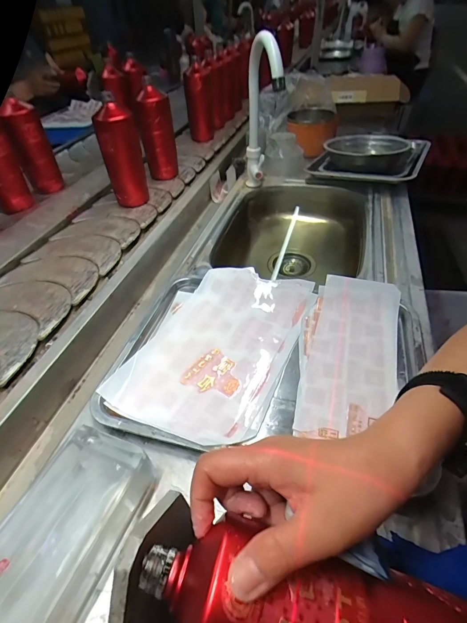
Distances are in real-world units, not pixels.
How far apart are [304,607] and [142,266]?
0.539 m

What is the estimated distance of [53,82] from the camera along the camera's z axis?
1295 mm

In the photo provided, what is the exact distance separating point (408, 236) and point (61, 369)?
0.619 m

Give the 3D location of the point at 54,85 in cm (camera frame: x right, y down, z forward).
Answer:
(-69.1, -86.9, 129.9)

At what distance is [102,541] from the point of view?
0.952 ft

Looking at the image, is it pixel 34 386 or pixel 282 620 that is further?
pixel 34 386

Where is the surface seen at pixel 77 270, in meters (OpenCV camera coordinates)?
(-0.275, -0.072, 0.593)

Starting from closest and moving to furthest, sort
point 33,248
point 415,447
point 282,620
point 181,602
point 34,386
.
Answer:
1. point 282,620
2. point 181,602
3. point 415,447
4. point 34,386
5. point 33,248

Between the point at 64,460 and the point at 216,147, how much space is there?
91.6 centimetres

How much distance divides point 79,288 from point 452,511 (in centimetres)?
55.5

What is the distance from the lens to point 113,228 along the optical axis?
682 millimetres

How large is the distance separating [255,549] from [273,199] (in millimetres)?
814

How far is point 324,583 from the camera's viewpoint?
0.594 feet

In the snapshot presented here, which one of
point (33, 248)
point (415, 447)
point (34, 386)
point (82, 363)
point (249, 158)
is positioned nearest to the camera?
point (415, 447)

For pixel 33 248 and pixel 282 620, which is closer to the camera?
pixel 282 620

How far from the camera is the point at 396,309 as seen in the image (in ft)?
1.586

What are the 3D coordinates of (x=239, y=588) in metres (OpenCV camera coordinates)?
(0.003, 0.137, 0.167)

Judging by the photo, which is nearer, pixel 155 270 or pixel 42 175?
pixel 155 270

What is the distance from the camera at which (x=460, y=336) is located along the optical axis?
0.313 m

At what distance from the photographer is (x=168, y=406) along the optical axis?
0.405 m

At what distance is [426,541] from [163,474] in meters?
0.251

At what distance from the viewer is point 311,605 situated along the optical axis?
173mm

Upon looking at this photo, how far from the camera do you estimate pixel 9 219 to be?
759mm
